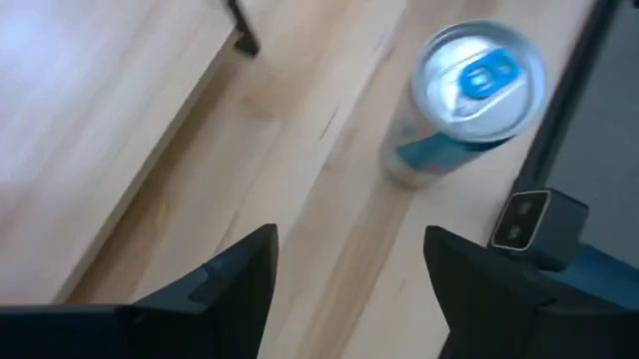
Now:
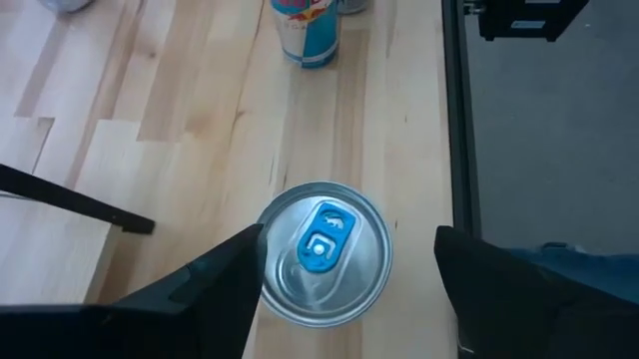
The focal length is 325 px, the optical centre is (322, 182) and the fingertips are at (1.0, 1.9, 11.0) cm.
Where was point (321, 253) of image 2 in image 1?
[477, 84]
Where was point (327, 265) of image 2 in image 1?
[480, 95]
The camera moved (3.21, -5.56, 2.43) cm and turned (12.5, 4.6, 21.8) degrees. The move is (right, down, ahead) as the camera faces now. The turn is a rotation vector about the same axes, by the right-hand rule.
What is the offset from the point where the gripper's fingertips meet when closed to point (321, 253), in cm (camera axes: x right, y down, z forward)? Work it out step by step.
Match in image 1: (477, 84)
Lens distortion: small
Corrected for the turn = (477, 84) rotated by (-12.5, -4.6, -21.8) degrees = (409, 117)
Disparity in y = 117 - 253 = -136 px
Pixels from centre = 117 - 182 = -65 px
Depth = (focal length × move down - pixels from centre × move ahead) / disparity = (325 × (-5.56) - (-65) × 2.43) / (-136) = (-1807 - (-157.95)) / (-136) = -1649.05 / (-136) = 12.1 cm
Right of the camera = (x - centre x) × depth / focal length = (321 - 322) × 12.1 / 325 = 0.0 cm
Down from the camera = (y - centre y) × depth / focal length = (253 - 182) × 12.1 / 325 = 2.6 cm
Offset = (right, down, depth) - fingertips = (0.0, 2.6, 12.1) - (1.0, 1.9, 11.0) = (-1.0, 0.7, 1.1) cm
Between the fingers? maybe
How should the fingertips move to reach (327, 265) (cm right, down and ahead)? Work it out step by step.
Match in image 1: (480, 95)
Lens distortion: small
Corrected for the turn = (480, 95) rotated by (-12.5, -4.6, -21.8) degrees = (416, 125)
Disparity in y = 125 - 265 = -140 px
Pixels from centre = 125 - 182 = -57 px
Depth = (focal length × move down - pixels from centre × move ahead) / disparity = (325 × (-5.56) - (-57) × 2.43) / (-140) = (-1807 - (-138.51)) / (-140) = -1668.49 / (-140) = 11.9 cm
Right of the camera = (x - centre x) × depth / focal length = (327 - 322) × 11.9 / 325 = 0.2 cm
Down from the camera = (y - centre y) × depth / focal length = (265 - 182) × 11.9 / 325 = 3.0 cm
Offset = (right, down, depth) - fingertips = (0.2, 3.0, 11.9) - (1.0, 1.9, 11.0) = (-0.8, 1.1, 0.9) cm
Between the fingers? maybe
